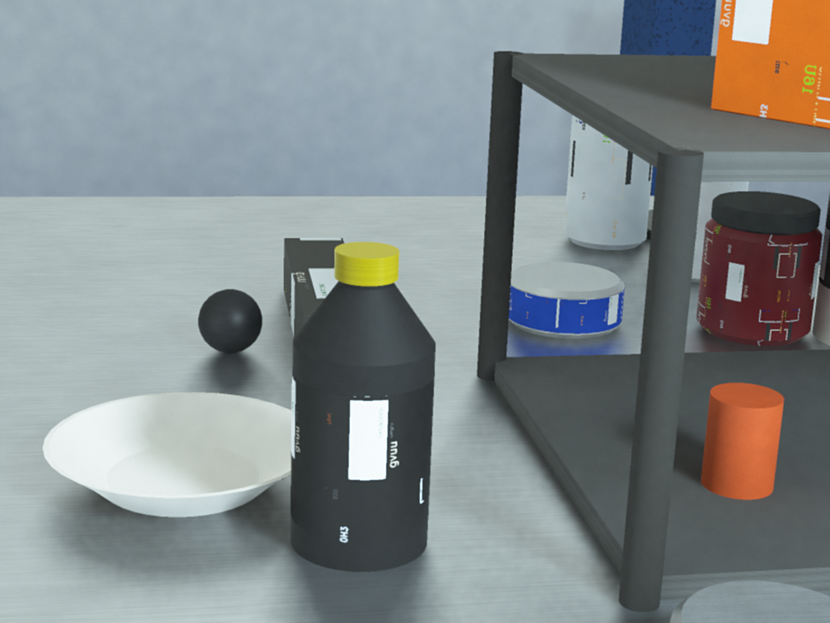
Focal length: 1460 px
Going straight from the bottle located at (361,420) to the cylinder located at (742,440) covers 8.1 inches.
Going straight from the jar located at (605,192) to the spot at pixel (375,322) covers 24.6 inches.
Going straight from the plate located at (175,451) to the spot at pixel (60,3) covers 125.5 inches.
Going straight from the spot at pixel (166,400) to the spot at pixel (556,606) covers 11.0 inches.
